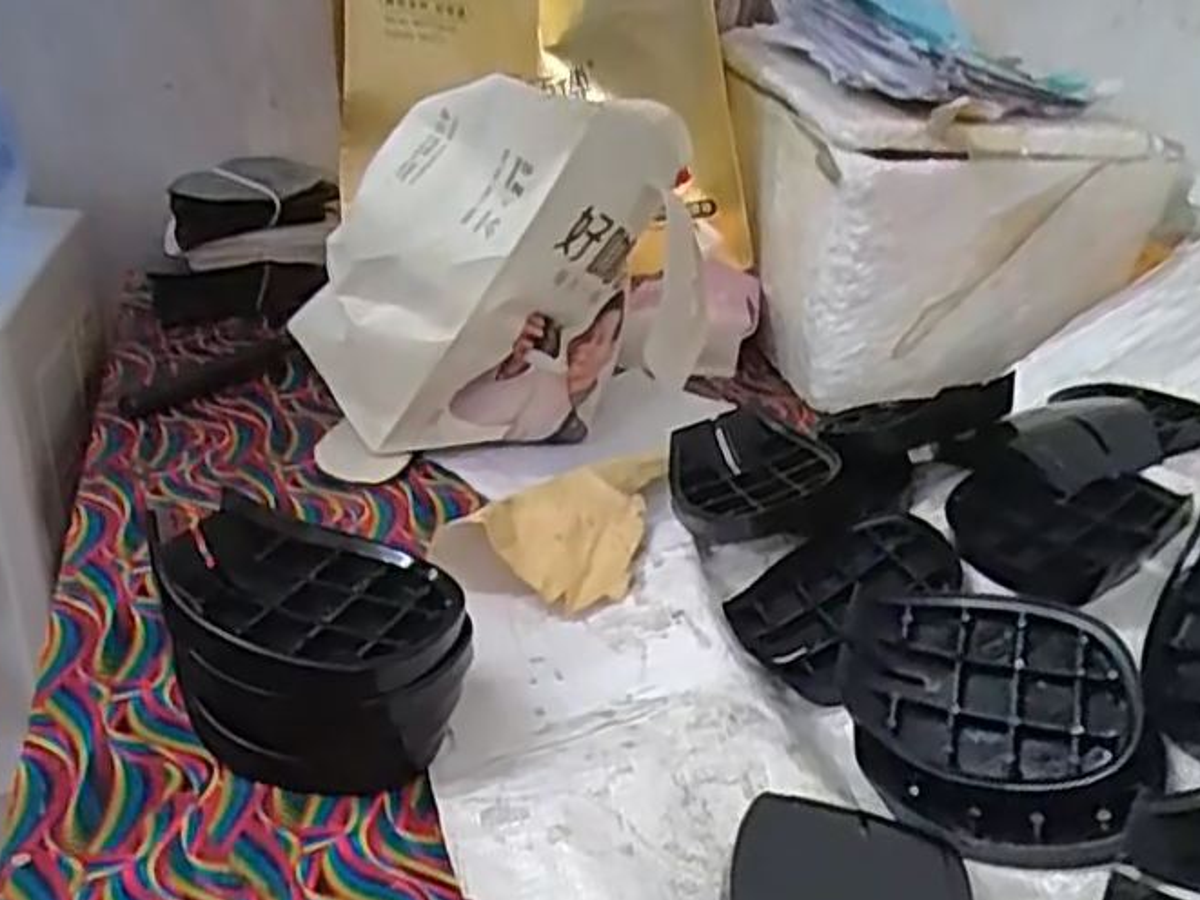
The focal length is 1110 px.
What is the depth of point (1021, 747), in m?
0.457
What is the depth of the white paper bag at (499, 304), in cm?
70.3
